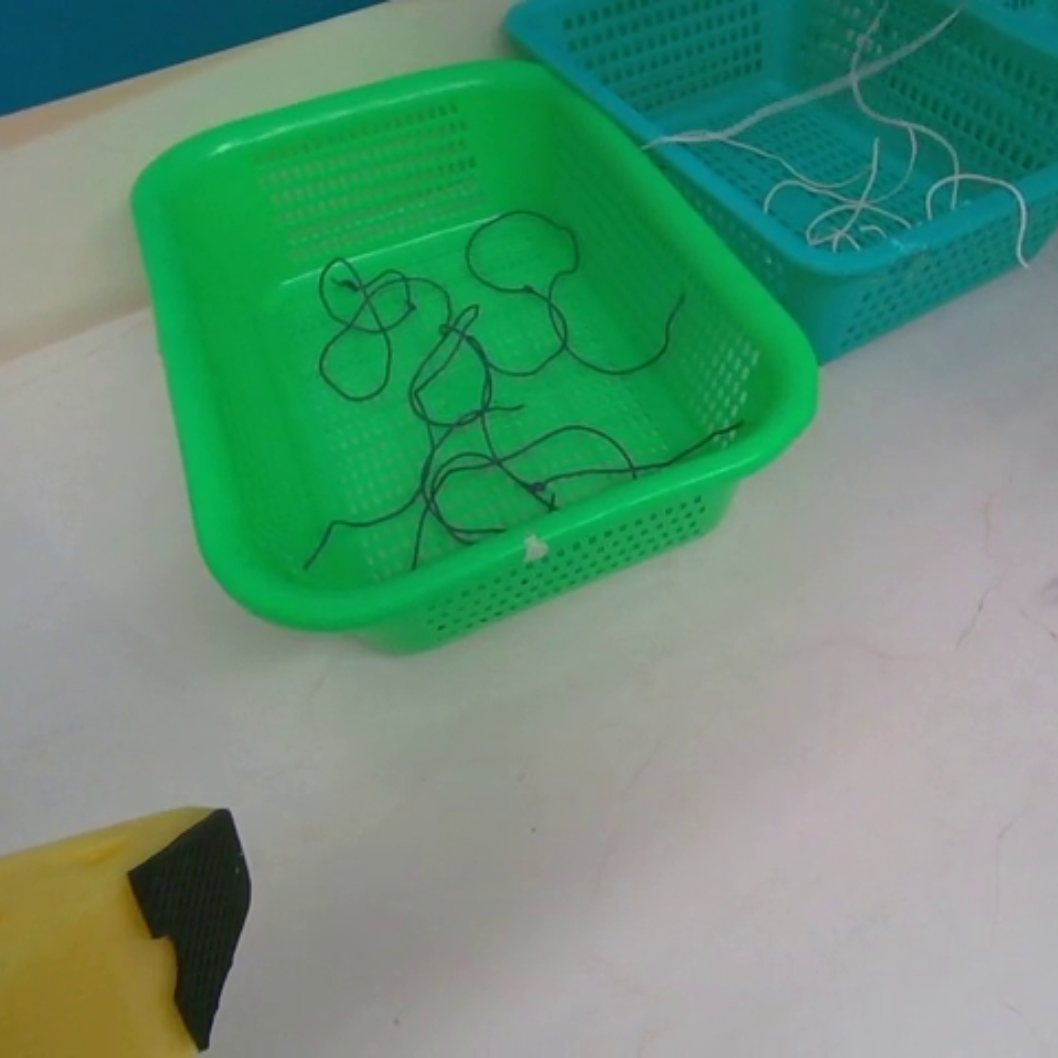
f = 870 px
Side to side, the width of the green basket is about 0.262 m.
